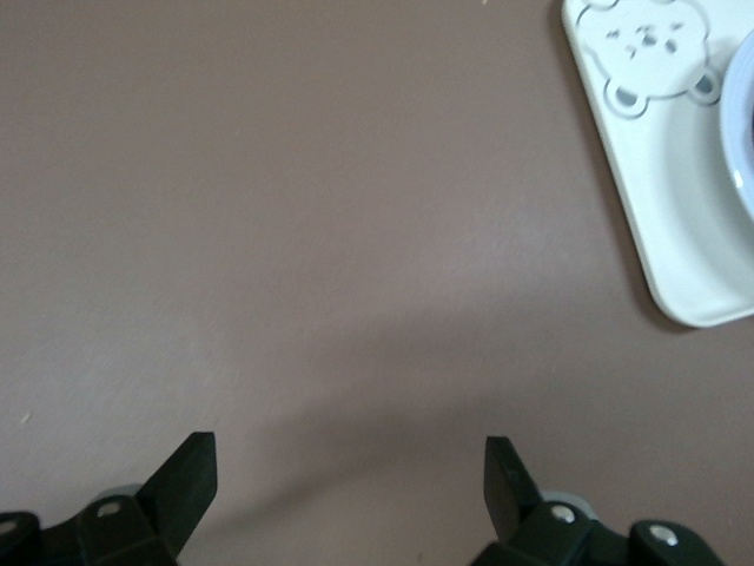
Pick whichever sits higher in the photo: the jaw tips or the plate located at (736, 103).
the plate located at (736, 103)
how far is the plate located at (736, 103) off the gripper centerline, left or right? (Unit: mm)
right by 250 mm
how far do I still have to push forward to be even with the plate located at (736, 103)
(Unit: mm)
157 mm
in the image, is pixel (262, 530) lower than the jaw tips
yes
